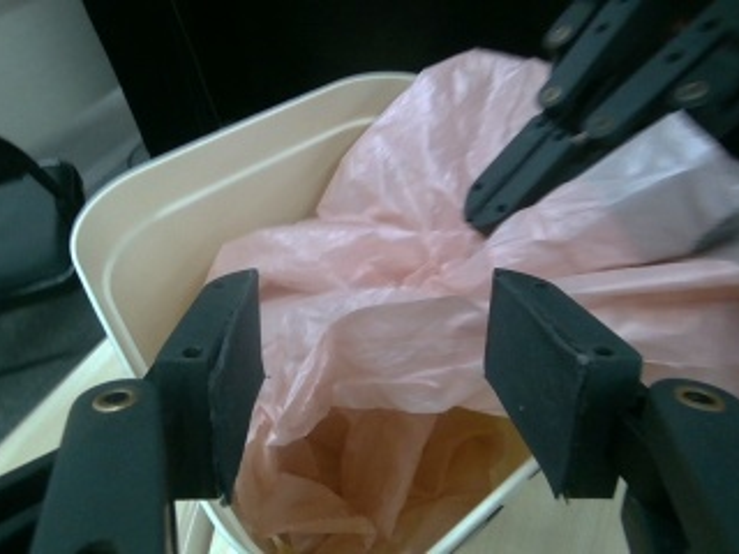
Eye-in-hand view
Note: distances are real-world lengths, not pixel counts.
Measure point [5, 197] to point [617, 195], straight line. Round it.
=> About 119 cm apart.
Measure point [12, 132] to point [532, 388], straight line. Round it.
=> About 176 cm apart.
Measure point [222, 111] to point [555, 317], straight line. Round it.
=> About 164 cm apart.
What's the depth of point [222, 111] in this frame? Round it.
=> Point [222, 111] sits about 155 cm away.
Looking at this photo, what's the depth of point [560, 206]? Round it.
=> Approximately 14 cm.
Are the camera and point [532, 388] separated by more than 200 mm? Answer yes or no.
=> No.
